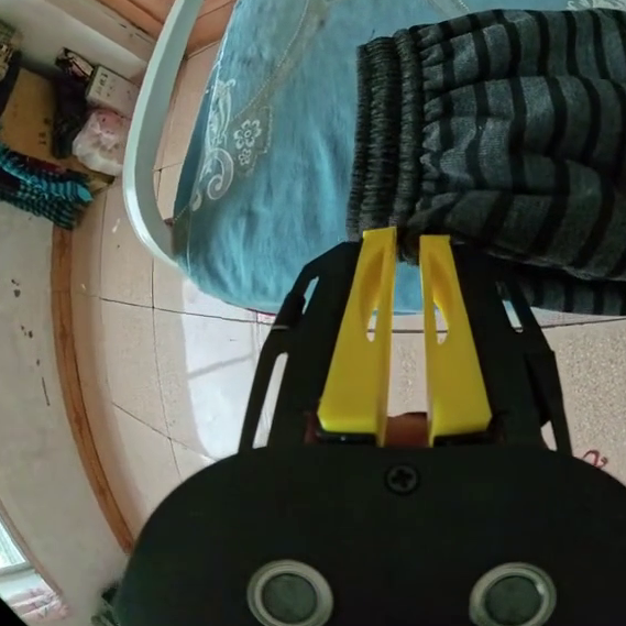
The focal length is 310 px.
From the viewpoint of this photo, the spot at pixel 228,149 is 36.0 centimetres away.
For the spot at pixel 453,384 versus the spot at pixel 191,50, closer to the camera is the spot at pixel 453,384.
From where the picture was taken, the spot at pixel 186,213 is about 37.8 centimetres away.
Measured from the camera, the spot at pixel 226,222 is 36.1 centimetres away.
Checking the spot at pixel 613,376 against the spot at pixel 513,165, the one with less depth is the spot at pixel 513,165.
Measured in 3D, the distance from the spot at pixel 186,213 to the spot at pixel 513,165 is 37.1 centimetres.
